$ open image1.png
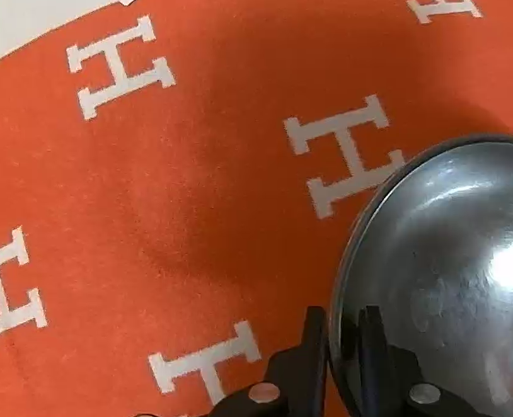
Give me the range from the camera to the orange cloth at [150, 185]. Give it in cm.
15.9 cm
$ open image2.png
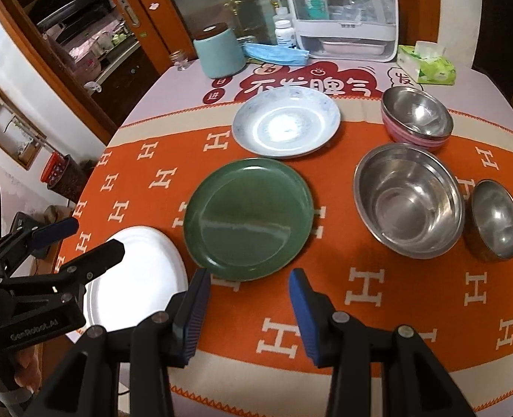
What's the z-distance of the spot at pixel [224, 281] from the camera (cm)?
27.6 cm
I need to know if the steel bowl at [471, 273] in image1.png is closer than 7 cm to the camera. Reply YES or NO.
NO
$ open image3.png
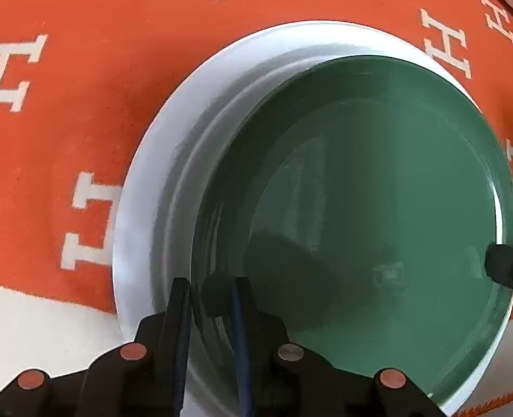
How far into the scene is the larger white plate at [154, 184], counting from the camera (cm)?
12.0 cm
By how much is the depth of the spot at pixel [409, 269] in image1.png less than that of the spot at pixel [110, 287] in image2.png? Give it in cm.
19.4 cm
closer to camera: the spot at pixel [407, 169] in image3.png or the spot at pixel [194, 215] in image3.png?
the spot at pixel [194, 215] in image3.png
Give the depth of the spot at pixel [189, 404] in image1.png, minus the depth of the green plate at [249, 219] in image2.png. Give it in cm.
-16.1 cm
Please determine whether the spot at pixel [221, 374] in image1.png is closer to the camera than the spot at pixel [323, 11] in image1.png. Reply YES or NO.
YES
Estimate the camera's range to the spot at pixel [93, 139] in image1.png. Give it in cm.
16.2 cm
